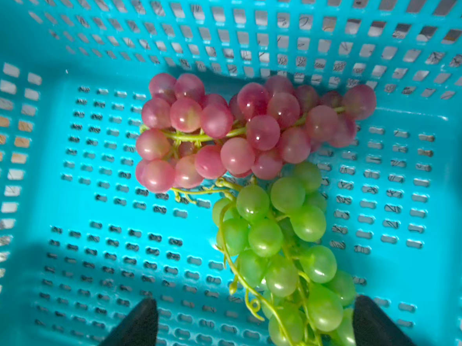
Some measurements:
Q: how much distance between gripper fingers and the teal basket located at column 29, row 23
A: roughly 19.3 cm
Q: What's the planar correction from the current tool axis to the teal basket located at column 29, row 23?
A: left by 13.3 cm, up by 8.7 cm
